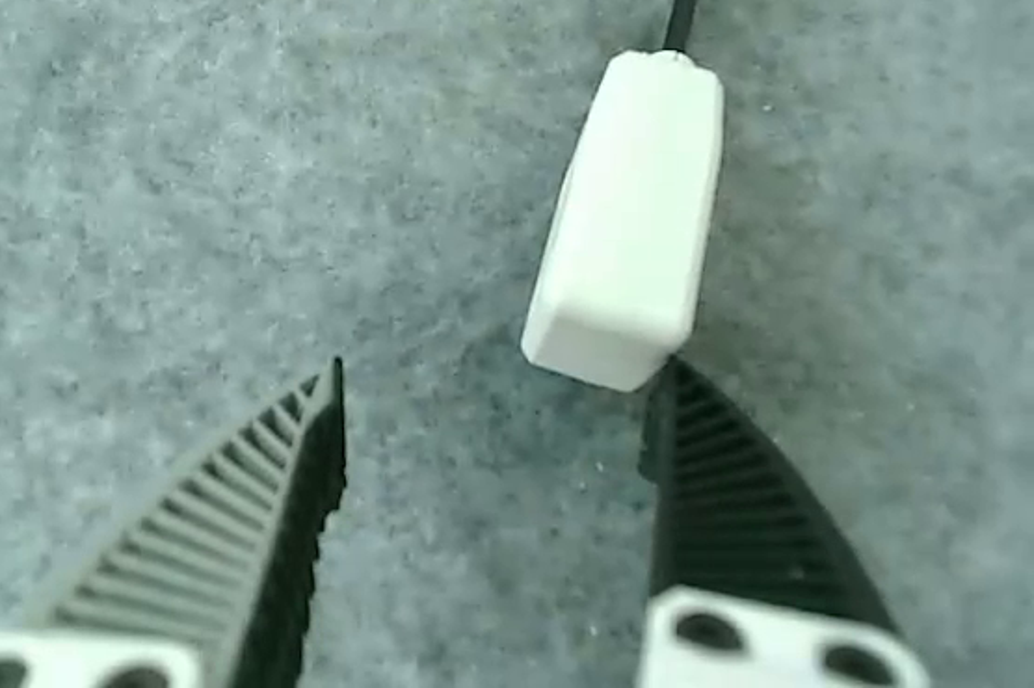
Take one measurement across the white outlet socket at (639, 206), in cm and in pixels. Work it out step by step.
True size ~ 5.7 cm
Opposite edges: (592, 384), (681, 52)
Size in pixels = sqrt((681 - 592)**2 + (384 - 52)**2) = 344 px
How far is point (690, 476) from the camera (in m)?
0.098
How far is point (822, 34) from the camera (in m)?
0.164
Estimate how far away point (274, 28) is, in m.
0.162
